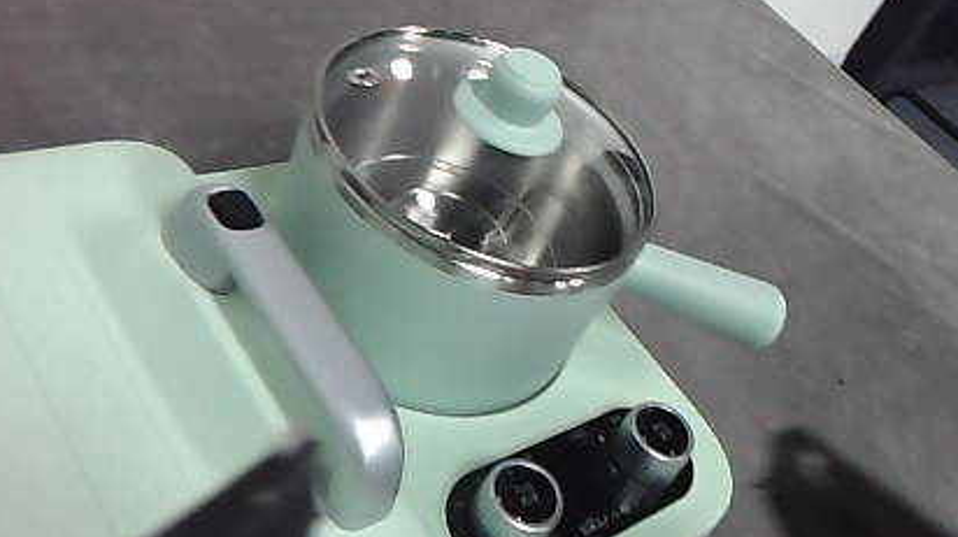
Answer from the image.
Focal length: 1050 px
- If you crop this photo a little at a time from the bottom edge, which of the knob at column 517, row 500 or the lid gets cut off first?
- the knob
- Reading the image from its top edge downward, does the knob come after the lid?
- yes
